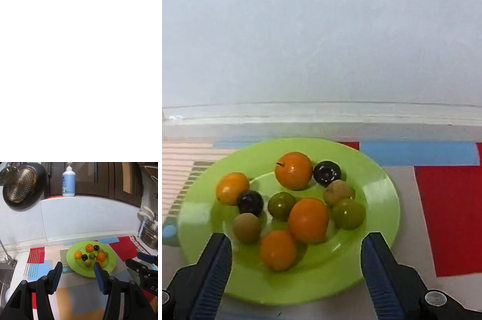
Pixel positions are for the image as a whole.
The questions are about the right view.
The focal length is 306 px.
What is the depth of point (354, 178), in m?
0.32
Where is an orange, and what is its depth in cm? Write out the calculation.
Location: (277, 249)
Edges: (259, 250), (297, 250)
Size in the image = 297 − 259 = 38 px
Real size ≈ 3.1 cm
Distance = focal length × real size / size in the image = 306 × 3.1 / 38 = 25.0 cm
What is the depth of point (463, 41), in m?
0.29
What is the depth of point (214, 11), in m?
0.32
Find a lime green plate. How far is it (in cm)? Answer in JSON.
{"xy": [198, 238], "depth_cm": 27.1}
